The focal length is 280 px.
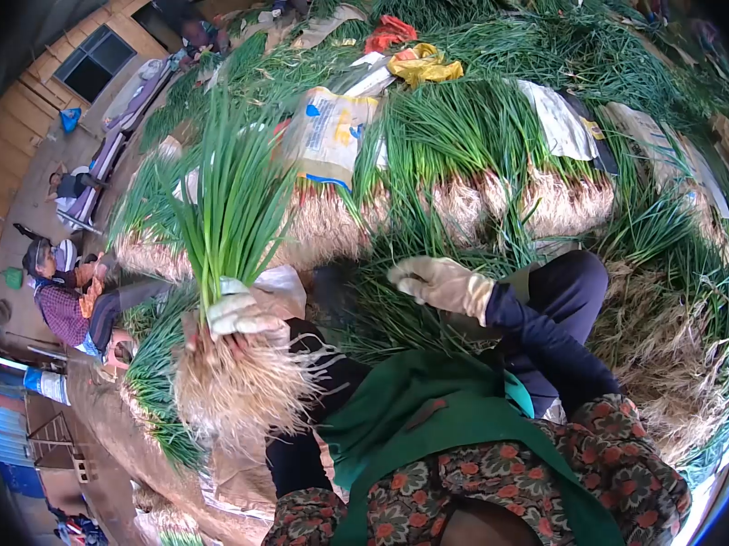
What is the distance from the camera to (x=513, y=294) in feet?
1.01

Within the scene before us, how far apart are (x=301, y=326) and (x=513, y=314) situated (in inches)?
15.26

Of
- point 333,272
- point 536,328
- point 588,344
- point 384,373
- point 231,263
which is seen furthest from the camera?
point 333,272

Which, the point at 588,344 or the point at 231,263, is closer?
the point at 231,263

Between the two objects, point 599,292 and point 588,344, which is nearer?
point 599,292

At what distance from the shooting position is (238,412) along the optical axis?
0.23 m

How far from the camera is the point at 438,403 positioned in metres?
0.31

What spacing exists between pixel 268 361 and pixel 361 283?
1.985ft

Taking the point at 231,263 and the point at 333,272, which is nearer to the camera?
the point at 231,263

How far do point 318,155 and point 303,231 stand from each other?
0.23m

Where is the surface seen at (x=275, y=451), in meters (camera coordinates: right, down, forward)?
(-0.127, 0.254, 0.325)

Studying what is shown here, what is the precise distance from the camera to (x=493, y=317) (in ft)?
1.01

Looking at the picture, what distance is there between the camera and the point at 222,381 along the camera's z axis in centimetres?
23.7

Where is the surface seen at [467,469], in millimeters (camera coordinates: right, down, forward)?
(100, 192, 209)

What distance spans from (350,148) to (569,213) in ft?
2.28

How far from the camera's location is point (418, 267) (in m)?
0.38

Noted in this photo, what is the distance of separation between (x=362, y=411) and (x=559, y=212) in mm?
726

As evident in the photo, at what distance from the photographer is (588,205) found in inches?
24.74

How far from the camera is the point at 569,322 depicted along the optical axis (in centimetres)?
35.8

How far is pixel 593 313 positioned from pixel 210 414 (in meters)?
0.56

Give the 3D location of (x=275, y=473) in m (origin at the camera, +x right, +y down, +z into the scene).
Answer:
(-0.129, 0.291, 0.314)

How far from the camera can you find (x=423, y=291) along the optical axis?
1.180 ft

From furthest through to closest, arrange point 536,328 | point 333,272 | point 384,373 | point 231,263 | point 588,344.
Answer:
point 333,272 → point 588,344 → point 384,373 → point 231,263 → point 536,328
